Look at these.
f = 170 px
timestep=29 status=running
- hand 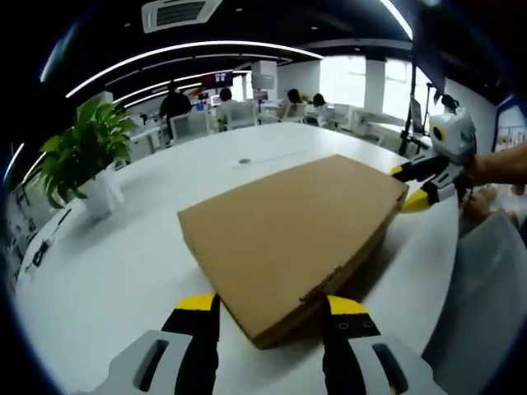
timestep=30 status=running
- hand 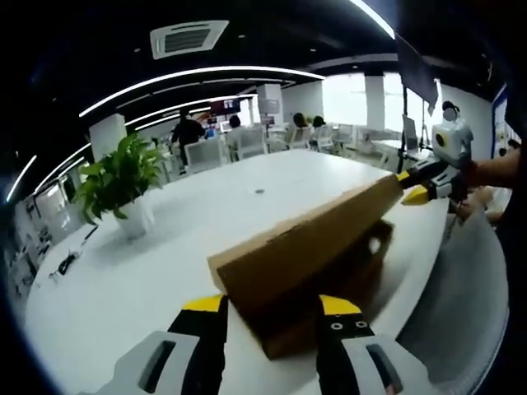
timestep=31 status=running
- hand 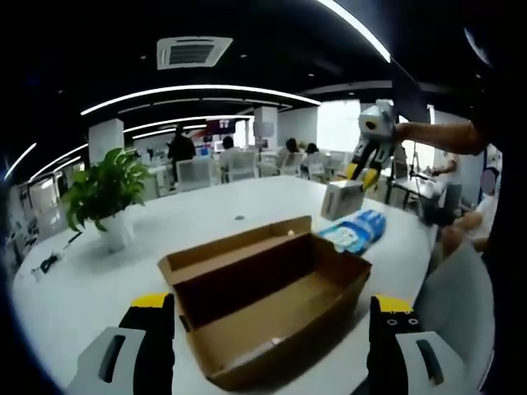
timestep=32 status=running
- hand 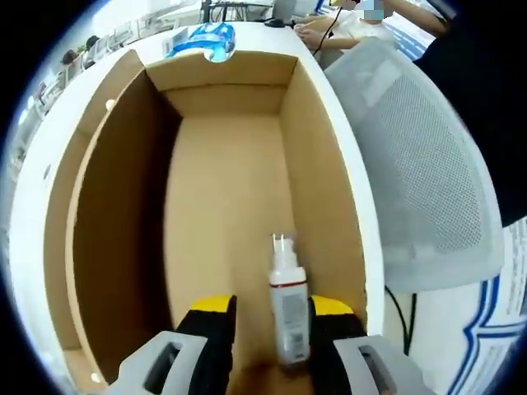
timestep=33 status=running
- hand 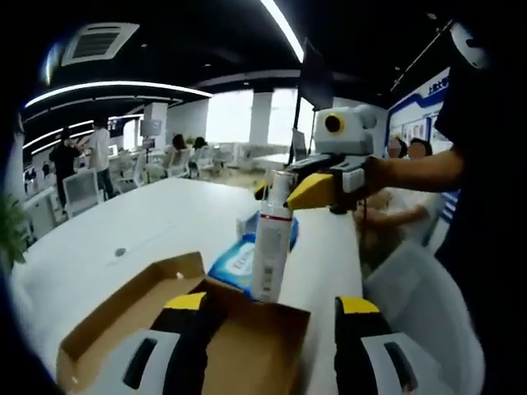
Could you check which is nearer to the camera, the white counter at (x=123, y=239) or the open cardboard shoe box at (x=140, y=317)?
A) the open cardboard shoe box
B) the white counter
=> A)
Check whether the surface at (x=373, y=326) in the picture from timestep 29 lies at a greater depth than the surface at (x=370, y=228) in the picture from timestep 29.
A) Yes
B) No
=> B)
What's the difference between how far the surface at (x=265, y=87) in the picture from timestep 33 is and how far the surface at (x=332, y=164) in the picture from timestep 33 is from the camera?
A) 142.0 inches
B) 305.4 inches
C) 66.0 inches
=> A)
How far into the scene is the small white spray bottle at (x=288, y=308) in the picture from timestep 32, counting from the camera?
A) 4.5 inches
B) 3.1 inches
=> A)
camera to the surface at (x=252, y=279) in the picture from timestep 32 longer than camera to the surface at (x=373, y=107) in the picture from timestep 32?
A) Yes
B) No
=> B)
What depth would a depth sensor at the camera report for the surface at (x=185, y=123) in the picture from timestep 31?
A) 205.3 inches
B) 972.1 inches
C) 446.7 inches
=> A)
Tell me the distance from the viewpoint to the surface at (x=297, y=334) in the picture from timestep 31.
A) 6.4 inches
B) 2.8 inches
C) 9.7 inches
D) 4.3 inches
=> A)
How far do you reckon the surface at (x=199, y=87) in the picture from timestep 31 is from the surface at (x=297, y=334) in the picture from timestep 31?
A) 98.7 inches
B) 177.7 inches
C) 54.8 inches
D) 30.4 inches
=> B)
